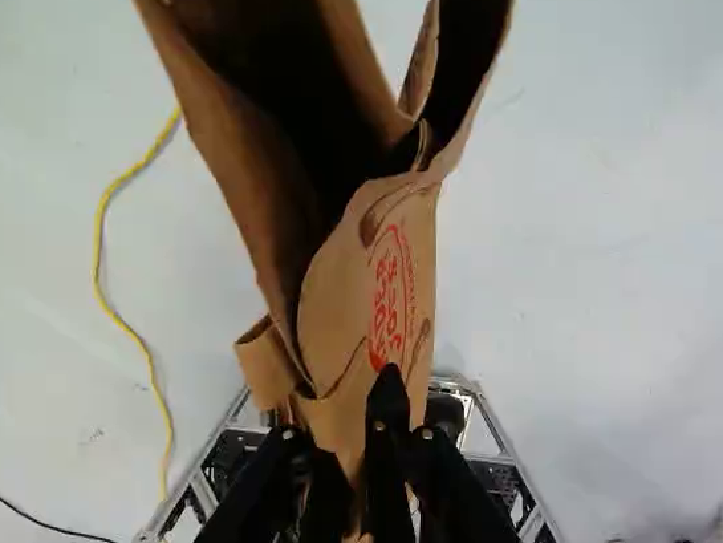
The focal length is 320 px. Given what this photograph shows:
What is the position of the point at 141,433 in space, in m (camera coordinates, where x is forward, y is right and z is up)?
(0.887, -0.662, -0.486)

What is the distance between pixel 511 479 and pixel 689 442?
0.78m

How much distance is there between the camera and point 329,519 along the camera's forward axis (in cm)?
8.8

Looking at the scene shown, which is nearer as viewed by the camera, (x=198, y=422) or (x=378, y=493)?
(x=378, y=493)

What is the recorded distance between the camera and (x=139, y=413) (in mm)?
872

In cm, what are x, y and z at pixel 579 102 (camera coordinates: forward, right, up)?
(68.1, 44.6, 34.4)

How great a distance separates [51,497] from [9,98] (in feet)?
3.97

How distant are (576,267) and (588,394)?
364 mm

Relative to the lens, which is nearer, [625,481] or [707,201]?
[707,201]

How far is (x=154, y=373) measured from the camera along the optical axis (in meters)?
0.84

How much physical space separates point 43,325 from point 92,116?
0.57 meters

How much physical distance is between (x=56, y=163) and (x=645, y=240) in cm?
137.7

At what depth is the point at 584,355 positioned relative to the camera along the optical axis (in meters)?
0.81

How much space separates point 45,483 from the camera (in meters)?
0.94

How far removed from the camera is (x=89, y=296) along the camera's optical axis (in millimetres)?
801

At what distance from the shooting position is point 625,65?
26.06 inches

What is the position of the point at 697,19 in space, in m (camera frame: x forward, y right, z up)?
(0.635, 0.662, 0.499)

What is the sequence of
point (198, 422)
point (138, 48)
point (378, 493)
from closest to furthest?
point (378, 493), point (138, 48), point (198, 422)

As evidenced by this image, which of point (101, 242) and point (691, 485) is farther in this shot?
point (691, 485)

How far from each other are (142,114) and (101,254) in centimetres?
35.0

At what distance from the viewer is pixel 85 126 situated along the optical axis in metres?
0.71

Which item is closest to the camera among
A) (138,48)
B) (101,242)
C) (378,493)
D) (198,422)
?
(378,493)

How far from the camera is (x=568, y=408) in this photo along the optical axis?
839 mm
